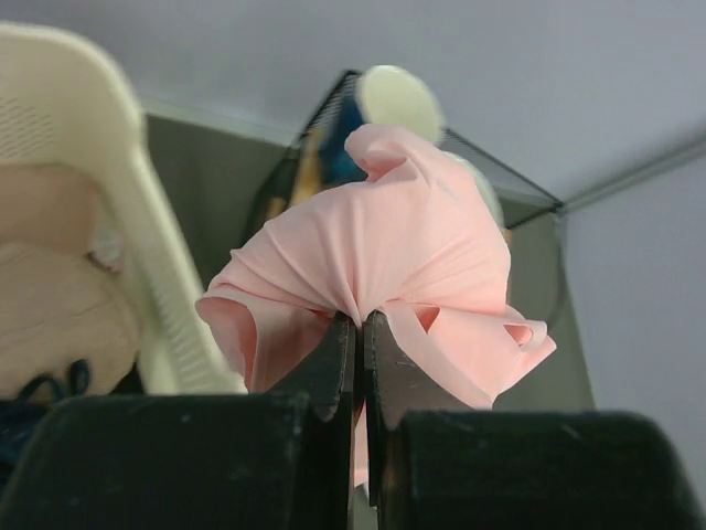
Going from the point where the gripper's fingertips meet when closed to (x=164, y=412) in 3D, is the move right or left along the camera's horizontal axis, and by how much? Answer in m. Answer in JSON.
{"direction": "left", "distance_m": 0.016}

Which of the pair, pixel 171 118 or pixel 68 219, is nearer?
pixel 68 219

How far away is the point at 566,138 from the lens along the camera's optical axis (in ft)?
2.385

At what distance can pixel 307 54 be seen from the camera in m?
0.510

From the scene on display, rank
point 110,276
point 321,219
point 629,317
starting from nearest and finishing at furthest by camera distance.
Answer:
point 321,219 → point 110,276 → point 629,317

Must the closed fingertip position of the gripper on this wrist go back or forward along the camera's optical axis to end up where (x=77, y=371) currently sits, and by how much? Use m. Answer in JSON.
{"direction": "forward", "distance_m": 0.184}

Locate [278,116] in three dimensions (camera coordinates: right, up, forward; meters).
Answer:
(-0.114, 0.212, 0.612)

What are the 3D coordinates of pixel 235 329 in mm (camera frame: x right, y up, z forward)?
(-42, -22, 146)

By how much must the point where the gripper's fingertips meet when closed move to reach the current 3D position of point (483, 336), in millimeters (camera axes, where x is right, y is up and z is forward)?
(47, -8, 17)

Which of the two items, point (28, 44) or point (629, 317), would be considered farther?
point (629, 317)

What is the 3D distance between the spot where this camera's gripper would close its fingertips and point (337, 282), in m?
0.023

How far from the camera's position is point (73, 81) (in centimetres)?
34.7

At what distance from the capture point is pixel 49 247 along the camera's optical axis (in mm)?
394

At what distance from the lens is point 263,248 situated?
0.141 metres

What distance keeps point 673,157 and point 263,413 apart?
3.180 feet

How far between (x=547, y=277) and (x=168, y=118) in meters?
0.727

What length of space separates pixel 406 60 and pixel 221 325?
483mm

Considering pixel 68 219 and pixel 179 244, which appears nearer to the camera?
pixel 179 244

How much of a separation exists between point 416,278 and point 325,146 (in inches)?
10.75

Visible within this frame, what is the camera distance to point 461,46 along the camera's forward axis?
516mm

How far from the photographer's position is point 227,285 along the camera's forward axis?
145mm

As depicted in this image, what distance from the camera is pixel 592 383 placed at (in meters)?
0.836

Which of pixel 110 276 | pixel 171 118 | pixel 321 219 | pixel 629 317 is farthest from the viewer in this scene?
pixel 629 317

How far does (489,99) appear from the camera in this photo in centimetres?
61.6

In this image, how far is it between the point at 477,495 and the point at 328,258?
4.27 inches

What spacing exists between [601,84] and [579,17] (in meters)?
0.148

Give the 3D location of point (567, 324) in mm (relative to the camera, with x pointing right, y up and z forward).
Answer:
(413, -115, 847)
